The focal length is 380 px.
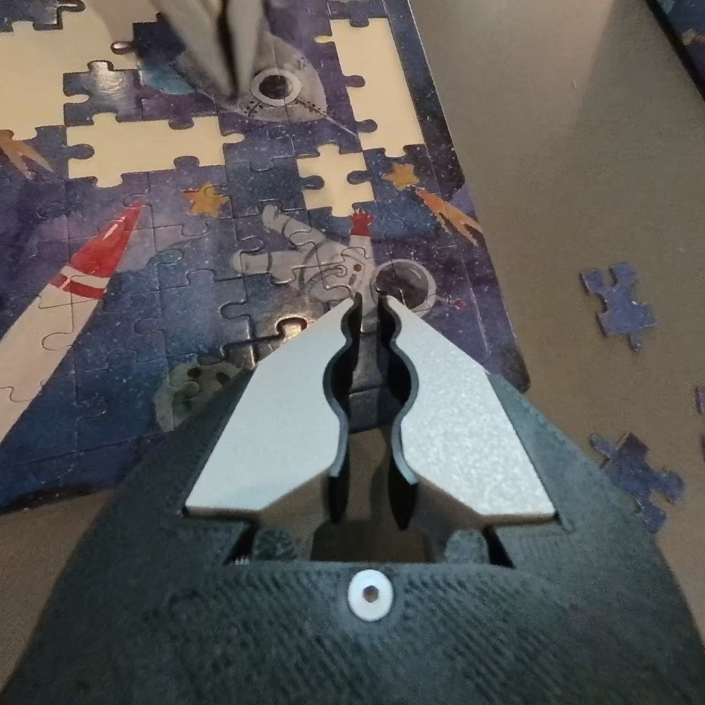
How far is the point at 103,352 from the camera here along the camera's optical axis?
146 mm

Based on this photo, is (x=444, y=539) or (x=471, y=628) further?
(x=444, y=539)

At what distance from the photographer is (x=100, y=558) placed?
61 millimetres

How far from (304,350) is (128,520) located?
52mm

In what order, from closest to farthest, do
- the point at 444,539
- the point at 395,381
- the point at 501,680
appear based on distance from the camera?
the point at 501,680 → the point at 444,539 → the point at 395,381

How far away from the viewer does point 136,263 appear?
154 mm

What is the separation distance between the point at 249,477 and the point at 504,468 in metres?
0.047

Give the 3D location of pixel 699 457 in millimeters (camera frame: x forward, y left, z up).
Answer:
(155, -147, -44)

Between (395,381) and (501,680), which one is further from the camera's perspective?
(395,381)

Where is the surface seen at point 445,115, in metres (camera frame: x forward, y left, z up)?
(0.181, -0.047, 0.119)

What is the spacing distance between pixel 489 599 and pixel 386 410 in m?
0.099

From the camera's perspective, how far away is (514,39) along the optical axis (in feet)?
0.641

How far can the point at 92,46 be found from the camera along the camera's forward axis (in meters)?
0.172

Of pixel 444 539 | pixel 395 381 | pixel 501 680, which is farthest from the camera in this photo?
pixel 395 381

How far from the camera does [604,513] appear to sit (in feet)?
0.207

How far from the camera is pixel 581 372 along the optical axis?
0.521 feet

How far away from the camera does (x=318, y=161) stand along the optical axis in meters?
0.170

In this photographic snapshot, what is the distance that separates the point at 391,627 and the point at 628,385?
0.528ft

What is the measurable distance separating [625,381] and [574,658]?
0.490 feet

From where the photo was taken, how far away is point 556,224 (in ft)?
0.568

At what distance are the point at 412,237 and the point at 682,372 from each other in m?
0.135

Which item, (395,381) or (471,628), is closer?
(471,628)

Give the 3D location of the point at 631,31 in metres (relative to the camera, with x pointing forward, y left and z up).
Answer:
(0.204, -0.165, 0.189)
